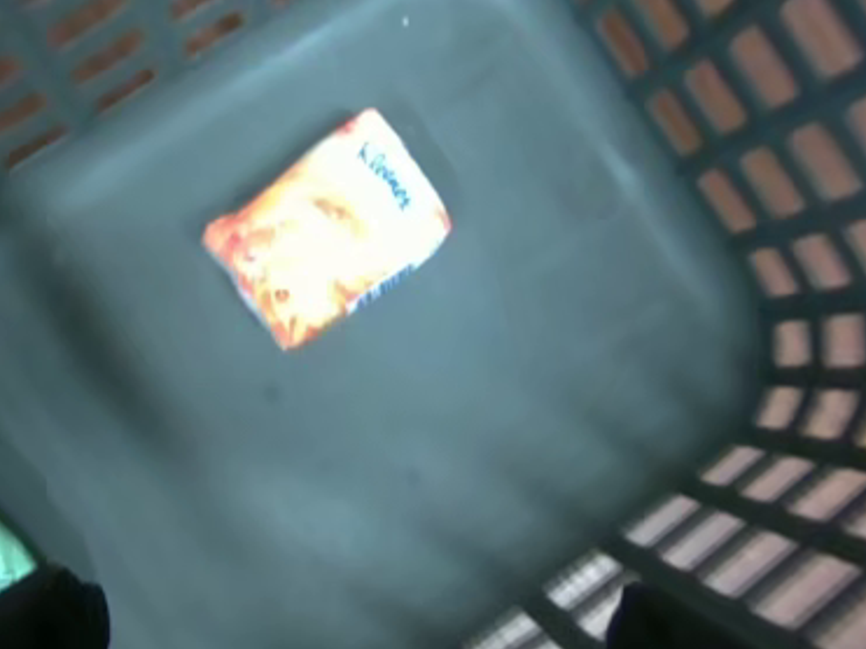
What is the longest measurement of the orange plastic Kleenex tissue pack at [341, 225]? 3.0 inches
Where along the depth axis is the orange plastic Kleenex tissue pack at [341, 225], counting from the camera? 10.2 inches
Am I right that the orange plastic Kleenex tissue pack at [341, 225] is wider than 1.6 inches? Write 1 for yes and 0 for no. 1
